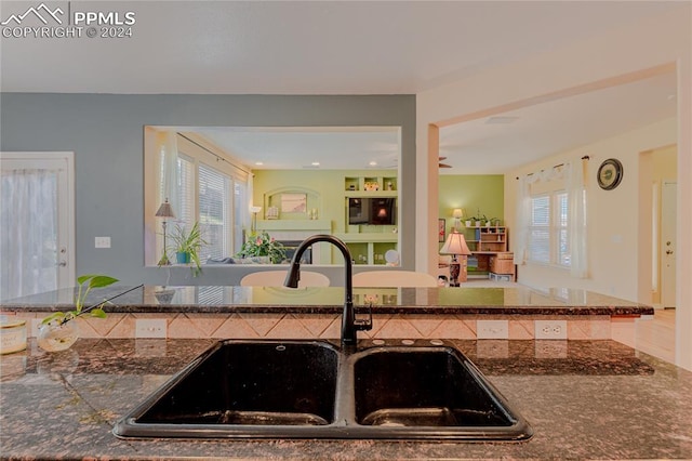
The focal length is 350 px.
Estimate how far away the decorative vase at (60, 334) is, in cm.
101.5
